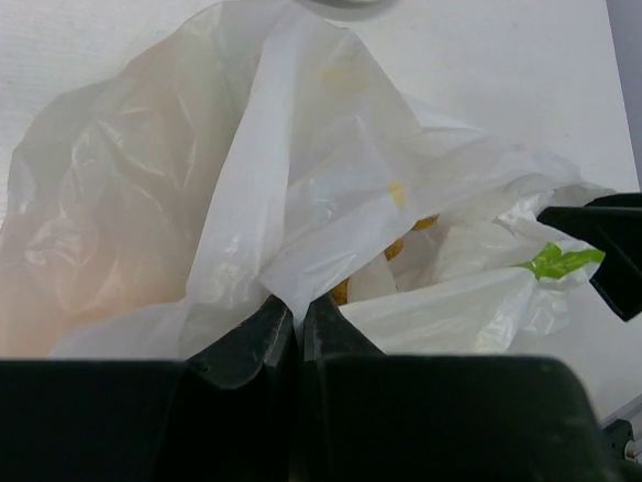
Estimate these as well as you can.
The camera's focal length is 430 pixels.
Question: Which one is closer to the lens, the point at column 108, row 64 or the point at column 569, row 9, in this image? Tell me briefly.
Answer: Pretty sure it's the point at column 108, row 64.

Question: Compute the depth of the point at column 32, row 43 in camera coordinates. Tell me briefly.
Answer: Somewhere near 0.228 meters.

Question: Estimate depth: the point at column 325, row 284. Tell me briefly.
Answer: The depth is 0.128 meters.

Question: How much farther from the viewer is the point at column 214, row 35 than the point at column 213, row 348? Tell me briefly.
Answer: 0.180 meters.

